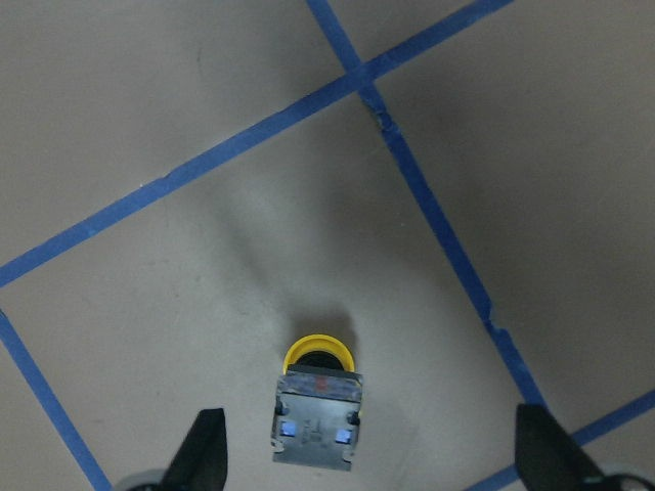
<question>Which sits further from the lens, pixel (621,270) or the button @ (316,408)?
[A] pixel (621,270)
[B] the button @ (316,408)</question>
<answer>A</answer>
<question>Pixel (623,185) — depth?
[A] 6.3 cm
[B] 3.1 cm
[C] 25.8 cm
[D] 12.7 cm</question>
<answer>C</answer>
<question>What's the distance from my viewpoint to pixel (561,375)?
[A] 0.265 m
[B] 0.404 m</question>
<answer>A</answer>
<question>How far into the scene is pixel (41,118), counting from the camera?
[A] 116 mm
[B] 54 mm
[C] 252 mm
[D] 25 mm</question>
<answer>C</answer>
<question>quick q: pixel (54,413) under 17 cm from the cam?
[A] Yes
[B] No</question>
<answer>B</answer>
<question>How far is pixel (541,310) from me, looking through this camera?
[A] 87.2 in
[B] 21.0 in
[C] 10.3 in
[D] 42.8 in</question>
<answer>C</answer>
